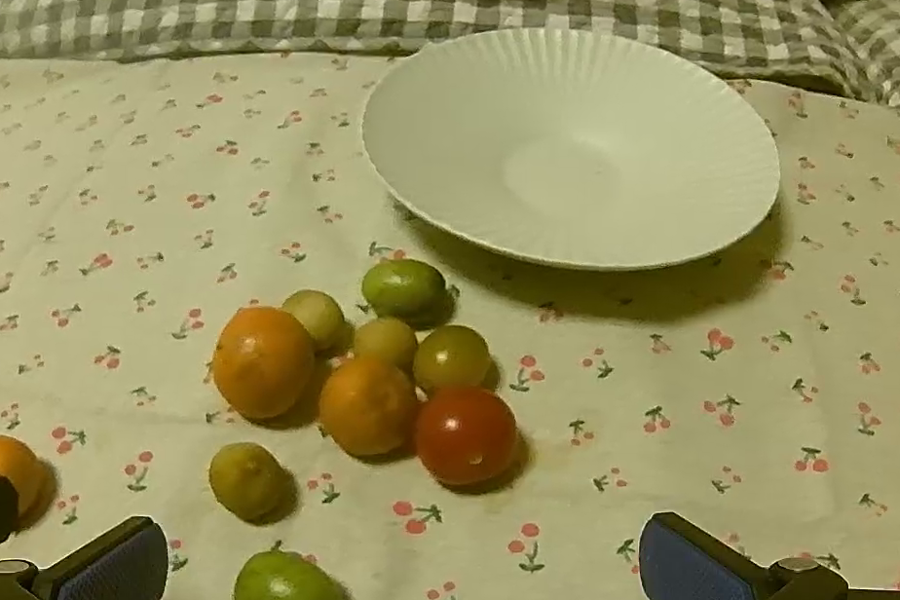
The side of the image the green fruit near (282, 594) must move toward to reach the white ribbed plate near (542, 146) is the right.
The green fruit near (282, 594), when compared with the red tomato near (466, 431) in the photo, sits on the left.
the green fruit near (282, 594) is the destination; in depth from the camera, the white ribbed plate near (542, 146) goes closer
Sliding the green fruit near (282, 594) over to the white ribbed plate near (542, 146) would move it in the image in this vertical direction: up.
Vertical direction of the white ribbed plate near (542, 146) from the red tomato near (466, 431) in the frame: up
